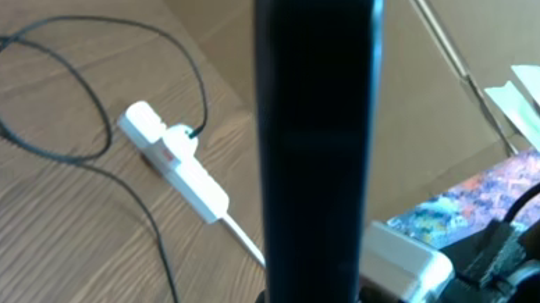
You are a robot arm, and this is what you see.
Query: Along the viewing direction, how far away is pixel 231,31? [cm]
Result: ~100.1cm
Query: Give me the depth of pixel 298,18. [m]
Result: ~0.041m
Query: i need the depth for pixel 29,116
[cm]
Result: ~54.0cm
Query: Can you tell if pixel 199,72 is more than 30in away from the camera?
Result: yes
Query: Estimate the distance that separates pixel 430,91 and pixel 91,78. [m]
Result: ~0.668m
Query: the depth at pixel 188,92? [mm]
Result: ~864mm
